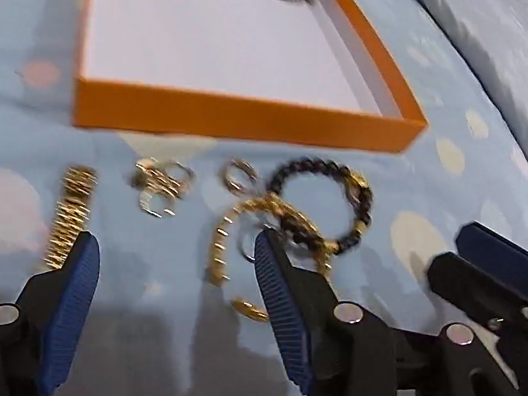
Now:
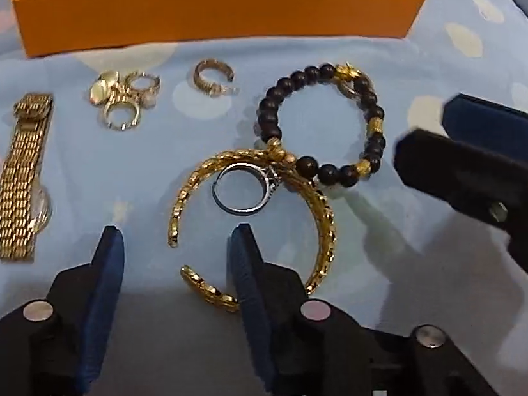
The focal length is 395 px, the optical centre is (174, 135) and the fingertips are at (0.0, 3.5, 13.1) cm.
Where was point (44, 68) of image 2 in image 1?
[90, 142]
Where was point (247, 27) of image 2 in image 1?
[272, 134]
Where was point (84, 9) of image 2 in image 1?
[140, 100]
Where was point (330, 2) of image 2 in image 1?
[347, 124]
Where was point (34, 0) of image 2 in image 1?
[94, 84]
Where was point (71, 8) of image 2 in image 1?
[124, 97]
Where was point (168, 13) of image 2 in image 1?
[208, 115]
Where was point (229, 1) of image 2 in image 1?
[267, 114]
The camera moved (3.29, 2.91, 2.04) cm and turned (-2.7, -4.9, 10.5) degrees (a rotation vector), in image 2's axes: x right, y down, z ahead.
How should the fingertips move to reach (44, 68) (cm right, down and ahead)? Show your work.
Same point in image 1: (90, 142)
Lens distortion: small
With the camera's turn undone = (90, 142) rotated by (2.7, 4.9, -10.5) degrees = (126, 135)
Disparity in x = 126 - 44 = 82 px
Pixels from centre = 126 - 174 = -48 px
Depth = (focal length · move right - pixels from centre · move ahead) / disparity = (395 · 3.29 - (-48) · 2.04) / 82 = (1299.55 - (-97.92)) / 82 = 1397.47 / 82 = 17.0 cm
Right of the camera ≈ -5.9 cm
Down from the camera ≈ -3.0 cm
Offset = (right, down, depth) - fingertips = (-5.9, -3.0, 17.0) - (0.0, 3.5, 13.1) = (-5.9, -6.5, 3.9) cm
If I closed now, would that point be between the fingertips? no
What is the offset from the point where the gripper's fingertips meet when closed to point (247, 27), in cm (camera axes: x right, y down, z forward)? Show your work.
Same point in image 1: (272, 134)
Lens distortion: small
With the camera's turn undone = (272, 134) rotated by (2.7, 4.9, -10.5) degrees = (305, 94)
Disparity in y = 94 - 27 = 67 px
Pixels from centre = 94 - 135 = -41 px
Depth = (focal length · move down - pixels from centre · move ahead) / disparity = (395 · 2.91 - (-41) · 2.04) / 67 = (1149.45 - (-83.64)) / 67 = 1233.09 / 67 = 18.4 cm
Right of the camera ≈ 3.5 cm
Down from the camera ≈ -5.2 cm
Offset = (right, down, depth) - fingertips = (3.5, -5.2, 18.4) - (0.0, 3.5, 13.1) = (3.5, -8.7, 5.3) cm
If I closed now, would that point be between the fingertips? no
